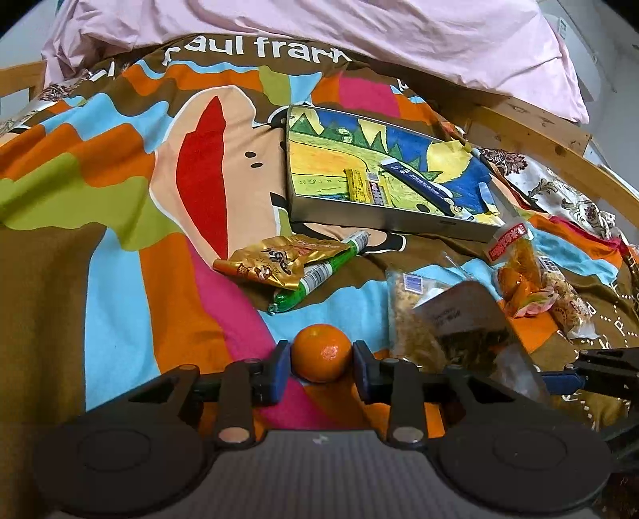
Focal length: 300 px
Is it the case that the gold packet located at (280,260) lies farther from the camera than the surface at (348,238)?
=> No
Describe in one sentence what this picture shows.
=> A black gripper reaches toward a small orange fruit on a colourful patterned bed cover, with snack packets and a brightly painted shallow box lying around it.
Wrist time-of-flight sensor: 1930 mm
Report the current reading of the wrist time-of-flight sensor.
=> 1930 mm
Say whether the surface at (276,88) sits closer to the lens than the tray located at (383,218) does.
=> No
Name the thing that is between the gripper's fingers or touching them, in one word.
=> Mandarin
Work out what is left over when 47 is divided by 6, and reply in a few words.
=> The remainder is 5
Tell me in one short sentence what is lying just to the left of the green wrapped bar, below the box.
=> It is a crumpled gold wrapper.
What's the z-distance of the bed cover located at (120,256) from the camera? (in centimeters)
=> Around 16.2 cm
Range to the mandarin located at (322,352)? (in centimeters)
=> Around 13.7 cm
